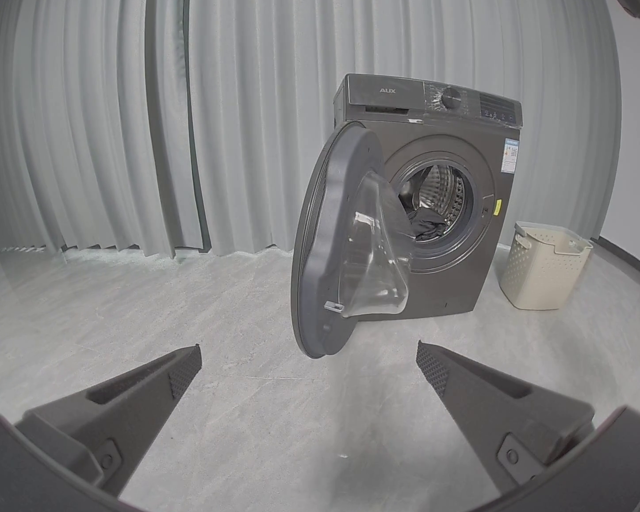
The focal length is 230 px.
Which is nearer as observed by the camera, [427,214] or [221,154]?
[427,214]

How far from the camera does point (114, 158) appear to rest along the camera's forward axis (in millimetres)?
878

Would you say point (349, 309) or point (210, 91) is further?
point (210, 91)

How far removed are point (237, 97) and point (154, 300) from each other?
1.09m

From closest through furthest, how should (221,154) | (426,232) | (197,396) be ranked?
1. (197,396)
2. (426,232)
3. (221,154)

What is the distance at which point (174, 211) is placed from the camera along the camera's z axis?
1.16 meters

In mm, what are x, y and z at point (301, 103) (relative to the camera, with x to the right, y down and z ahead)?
(-83, -755, 988)

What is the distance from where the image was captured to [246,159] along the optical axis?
3.563 feet

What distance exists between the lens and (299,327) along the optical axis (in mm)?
302

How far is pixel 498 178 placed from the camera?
0.63 m

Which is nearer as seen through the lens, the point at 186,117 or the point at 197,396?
the point at 197,396

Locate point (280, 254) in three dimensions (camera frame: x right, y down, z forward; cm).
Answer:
(-24.2, -0.8, 140.1)

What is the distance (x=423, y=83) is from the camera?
501 mm

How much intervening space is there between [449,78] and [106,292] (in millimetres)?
2217

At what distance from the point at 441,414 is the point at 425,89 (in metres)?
0.92

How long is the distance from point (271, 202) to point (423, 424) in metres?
1.19

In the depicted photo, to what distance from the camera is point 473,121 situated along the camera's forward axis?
21.41 inches

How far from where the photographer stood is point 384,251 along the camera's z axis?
0.35 metres

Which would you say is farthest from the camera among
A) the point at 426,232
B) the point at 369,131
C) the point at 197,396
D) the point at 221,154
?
the point at 221,154

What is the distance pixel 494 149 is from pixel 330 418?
3.095ft

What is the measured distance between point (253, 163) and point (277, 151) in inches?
5.78

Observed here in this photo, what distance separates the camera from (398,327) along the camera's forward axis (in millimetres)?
893

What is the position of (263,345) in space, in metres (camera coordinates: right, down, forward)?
(-0.203, 0.332, 0.807)
